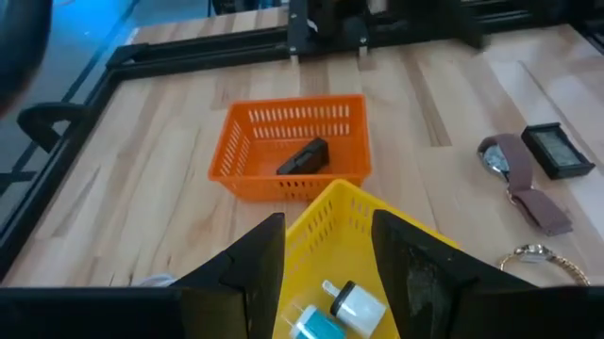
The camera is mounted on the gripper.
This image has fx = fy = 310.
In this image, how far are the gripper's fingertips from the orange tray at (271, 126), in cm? Roughly 28 centimetres.
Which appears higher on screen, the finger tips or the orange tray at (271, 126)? The orange tray at (271, 126).
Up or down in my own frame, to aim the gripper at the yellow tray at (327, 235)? Down.
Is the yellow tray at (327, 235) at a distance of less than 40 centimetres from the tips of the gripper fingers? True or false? True.
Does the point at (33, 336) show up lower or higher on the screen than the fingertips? Lower.
